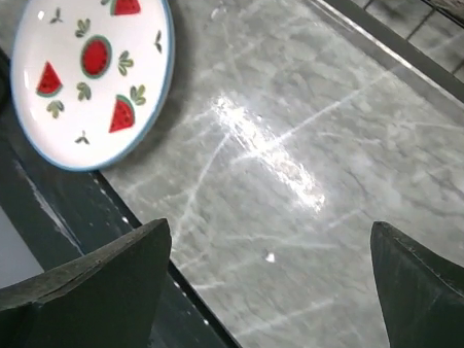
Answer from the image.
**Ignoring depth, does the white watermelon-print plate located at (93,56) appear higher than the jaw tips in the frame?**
Yes.

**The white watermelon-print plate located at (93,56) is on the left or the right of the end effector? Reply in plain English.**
Left!

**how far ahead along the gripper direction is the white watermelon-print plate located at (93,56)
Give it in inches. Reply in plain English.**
Roughly 10.0in ahead of the tips.

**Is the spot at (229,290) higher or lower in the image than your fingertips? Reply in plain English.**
The spot at (229,290) is lower in the image.

